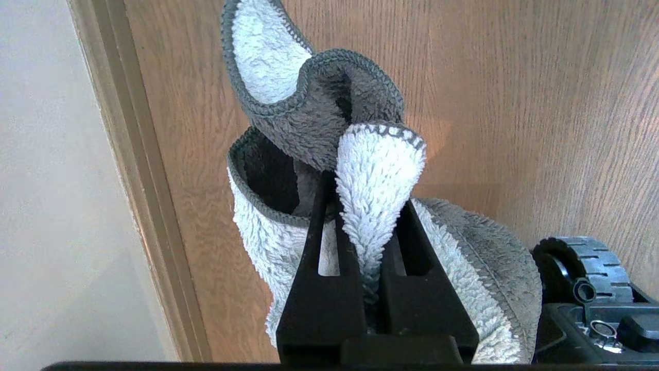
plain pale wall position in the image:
column 51, row 181
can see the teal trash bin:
no
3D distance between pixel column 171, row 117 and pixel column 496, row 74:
43.3 cm
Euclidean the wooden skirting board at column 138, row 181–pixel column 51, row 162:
12.1 cm
